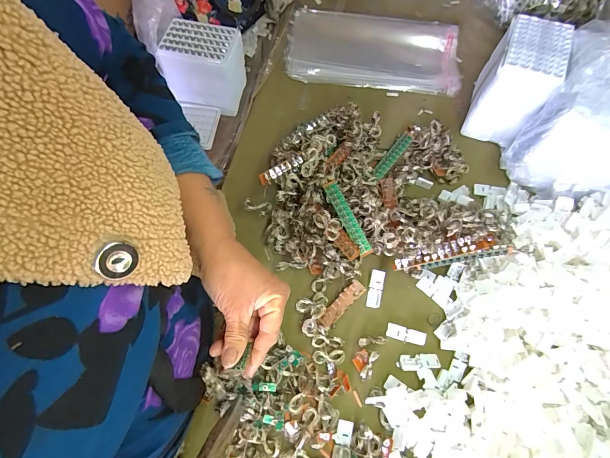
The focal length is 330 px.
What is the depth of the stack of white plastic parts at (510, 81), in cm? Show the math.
Edge pixels: (555, 21), (483, 141)
True span ≈ 23.4 cm
Span in pixels = √((555 − 483)² + (141 − 21)²) = 140 px
Depth = focal length × true span / span in pixels = 330 × 23.4 / 140 = 55.2 cm
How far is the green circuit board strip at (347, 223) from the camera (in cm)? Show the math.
Edge pixels: (327, 183), (366, 255)
True span ≈ 12.6 cm
Span in pixels = √((366 − 327)² + (255 − 183)²) = 82 px
Depth = focal length × true span / span in pixels = 330 × 12.6 / 82 = 50.7 cm
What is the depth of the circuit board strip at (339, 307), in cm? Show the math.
Edge pixels: (361, 283), (321, 325)
True span ≈ 8.5 cm
Span in pixels = √((361 − 321)² + (325 − 283)²) = 58 px
Depth = focal length × true span / span in pixels = 330 × 8.5 / 58 = 48.4 cm
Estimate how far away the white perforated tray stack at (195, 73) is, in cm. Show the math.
Edge pixels: (173, 19), (236, 115)
True span ≈ 21.7 cm
Span in pixels = √((236 − 173)² + (115 − 19)²) = 115 px
Depth = focal length × true span / span in pixels = 330 × 21.7 / 115 = 62.3 cm
